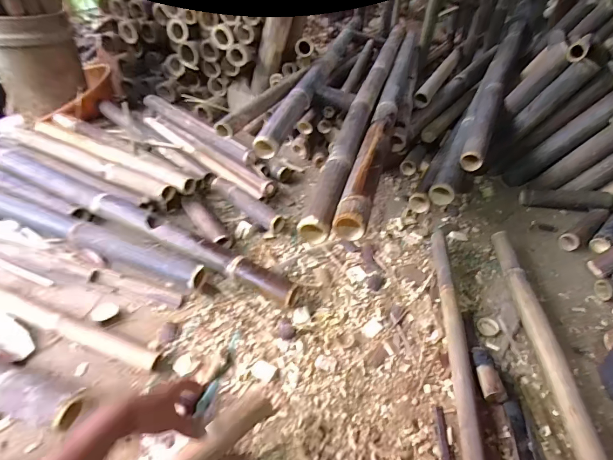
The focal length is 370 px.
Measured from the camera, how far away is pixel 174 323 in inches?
33.07

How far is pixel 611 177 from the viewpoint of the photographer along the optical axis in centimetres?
109.2

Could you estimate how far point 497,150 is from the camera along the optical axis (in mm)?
1285

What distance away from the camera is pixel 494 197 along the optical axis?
1.268 metres

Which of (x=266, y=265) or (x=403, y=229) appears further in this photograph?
(x=403, y=229)

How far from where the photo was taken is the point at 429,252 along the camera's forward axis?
1.009 metres

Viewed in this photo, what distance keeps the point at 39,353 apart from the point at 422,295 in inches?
32.49

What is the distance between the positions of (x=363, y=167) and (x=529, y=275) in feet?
2.129

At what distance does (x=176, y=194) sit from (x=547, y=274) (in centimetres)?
108.2

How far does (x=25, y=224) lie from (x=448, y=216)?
1205 millimetres

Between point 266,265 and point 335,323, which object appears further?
point 266,265

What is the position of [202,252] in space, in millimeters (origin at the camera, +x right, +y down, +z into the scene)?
(-254, 56, 944)

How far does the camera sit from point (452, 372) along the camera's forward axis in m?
0.741

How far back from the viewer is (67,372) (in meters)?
0.752

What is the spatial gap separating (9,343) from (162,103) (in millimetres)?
979

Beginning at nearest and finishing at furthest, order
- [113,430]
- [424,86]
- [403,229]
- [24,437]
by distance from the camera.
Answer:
[113,430] < [24,437] < [403,229] < [424,86]

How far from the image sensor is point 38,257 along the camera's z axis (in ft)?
3.177

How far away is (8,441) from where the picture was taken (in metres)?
0.668

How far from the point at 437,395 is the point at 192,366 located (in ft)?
1.637

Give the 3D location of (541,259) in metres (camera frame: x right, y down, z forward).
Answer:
(0.712, 0.089, 1.039)

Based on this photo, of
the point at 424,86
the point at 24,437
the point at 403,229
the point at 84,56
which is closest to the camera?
the point at 24,437

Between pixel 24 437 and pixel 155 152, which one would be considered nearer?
pixel 24 437

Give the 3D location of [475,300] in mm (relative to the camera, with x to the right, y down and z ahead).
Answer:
(436, 181, 899)
